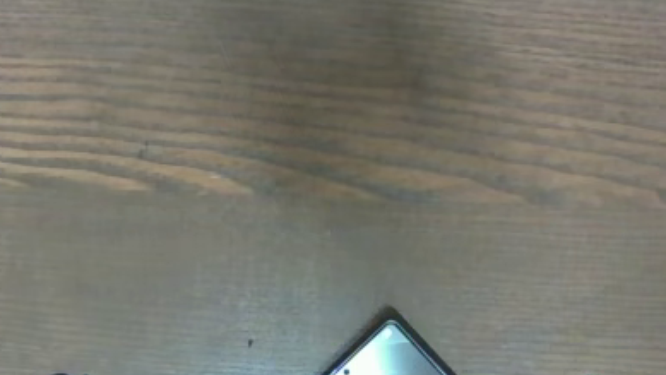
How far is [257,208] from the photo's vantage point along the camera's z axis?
32.8cm

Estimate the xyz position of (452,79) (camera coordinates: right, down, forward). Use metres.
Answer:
(0.074, -0.066, 0.345)

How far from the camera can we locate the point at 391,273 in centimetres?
32.0

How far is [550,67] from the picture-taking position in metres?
0.346

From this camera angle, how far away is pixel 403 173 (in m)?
0.332

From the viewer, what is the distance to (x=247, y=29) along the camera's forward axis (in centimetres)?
35.2

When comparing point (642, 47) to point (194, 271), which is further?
point (642, 47)

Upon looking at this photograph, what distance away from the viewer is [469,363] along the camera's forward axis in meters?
0.310

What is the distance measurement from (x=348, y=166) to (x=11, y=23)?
9.10 inches

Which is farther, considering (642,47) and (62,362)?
(642,47)

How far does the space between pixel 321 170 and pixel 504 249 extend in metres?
0.117

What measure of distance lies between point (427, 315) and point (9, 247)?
0.247 meters

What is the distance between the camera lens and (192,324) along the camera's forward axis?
31.4 cm

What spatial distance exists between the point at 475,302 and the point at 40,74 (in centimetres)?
29.7

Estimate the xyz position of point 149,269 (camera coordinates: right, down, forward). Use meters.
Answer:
(-0.106, 0.048, 0.321)

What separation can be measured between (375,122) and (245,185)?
8.7 cm

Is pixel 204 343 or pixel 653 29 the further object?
pixel 653 29

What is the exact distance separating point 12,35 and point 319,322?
261 millimetres

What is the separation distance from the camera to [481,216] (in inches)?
12.88

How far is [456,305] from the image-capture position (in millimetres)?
316

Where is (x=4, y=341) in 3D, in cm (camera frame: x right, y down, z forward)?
(-18.8, 8.8, 31.2)
